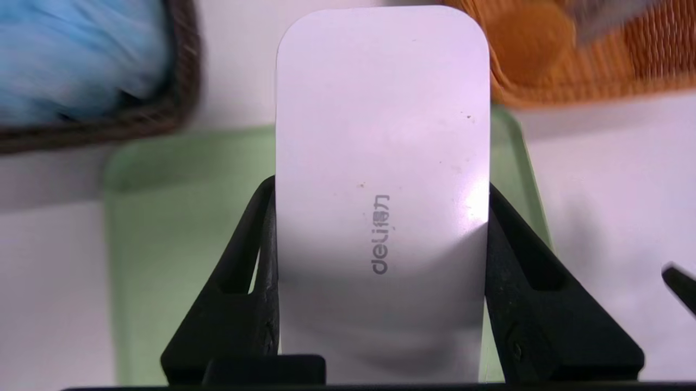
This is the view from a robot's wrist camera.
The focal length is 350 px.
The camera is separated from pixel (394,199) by 10.8 cm.
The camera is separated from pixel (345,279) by 11.0 cm.
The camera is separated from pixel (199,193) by 29.2 cm.
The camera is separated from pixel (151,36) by 22.3 cm.
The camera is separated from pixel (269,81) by 32.6 cm.
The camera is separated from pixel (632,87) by 34.2 cm.
